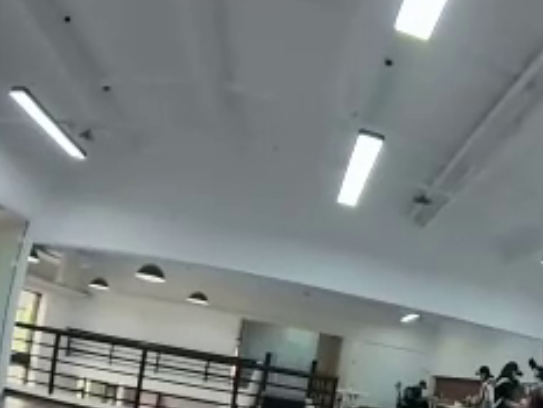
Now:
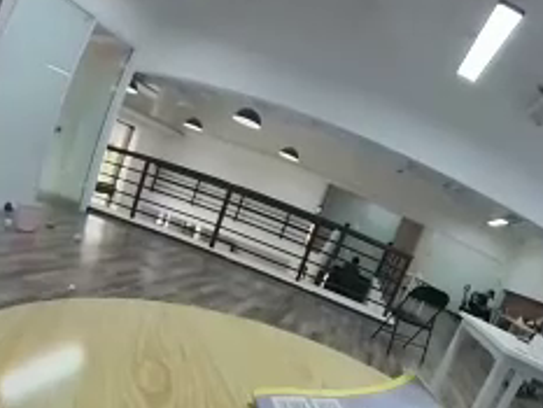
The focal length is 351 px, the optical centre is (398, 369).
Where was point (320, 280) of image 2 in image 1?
out of view
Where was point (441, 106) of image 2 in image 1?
[329, 231]
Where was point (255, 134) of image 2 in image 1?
[160, 286]
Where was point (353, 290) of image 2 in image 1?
out of view
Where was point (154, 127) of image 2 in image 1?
[61, 291]
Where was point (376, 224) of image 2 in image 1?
[296, 345]
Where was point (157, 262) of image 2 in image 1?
out of view
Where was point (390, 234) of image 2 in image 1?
[311, 352]
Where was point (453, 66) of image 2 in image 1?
[331, 195]
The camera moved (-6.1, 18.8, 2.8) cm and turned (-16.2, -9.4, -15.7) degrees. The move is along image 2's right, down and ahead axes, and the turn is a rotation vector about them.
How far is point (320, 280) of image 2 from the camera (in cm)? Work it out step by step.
In image 1: out of view, so can't triangulate
Depth by eye ≈ 487.0 cm
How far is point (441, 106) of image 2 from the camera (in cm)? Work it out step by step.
In image 1: (329, 231)
Lens distortion: too large to triangulate
Depth by eye ≈ 379.1 cm
